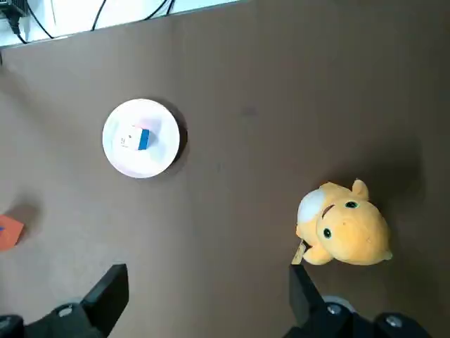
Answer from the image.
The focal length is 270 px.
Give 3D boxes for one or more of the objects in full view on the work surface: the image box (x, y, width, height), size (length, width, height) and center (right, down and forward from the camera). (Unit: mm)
1. yellow plush toy: [296, 180, 96, 85]; [171, 115, 225]; [210, 106, 524] mm
2. white round plate: [103, 99, 77, 79]; [182, 179, 18]; [-197, -71, 643] mm

